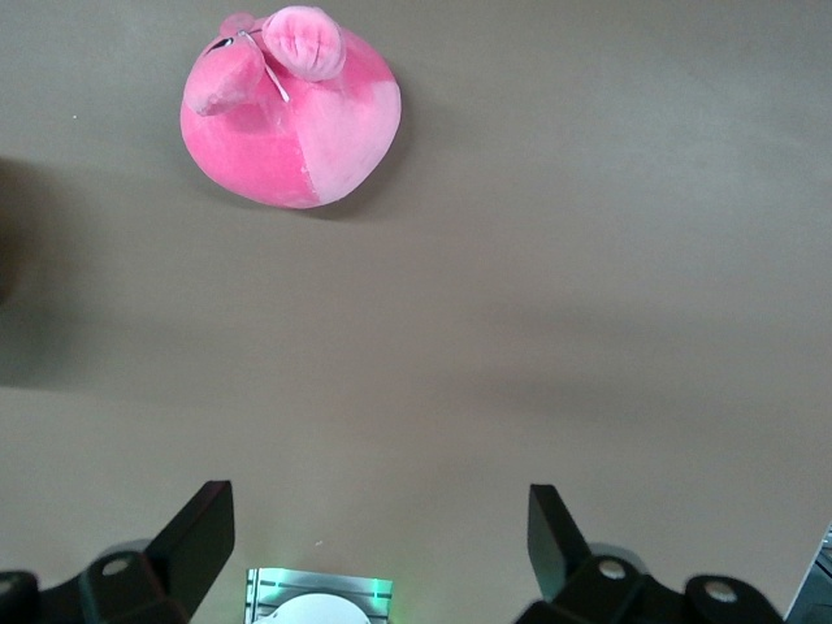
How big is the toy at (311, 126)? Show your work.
True size ≈ 16.6 cm
Endpoints: (204, 50), (372, 169)
Size in pixels = √((372 - 204)² + (169 - 50)²) = 206 px
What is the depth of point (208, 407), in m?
0.60
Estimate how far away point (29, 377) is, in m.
0.57
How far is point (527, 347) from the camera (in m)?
0.59
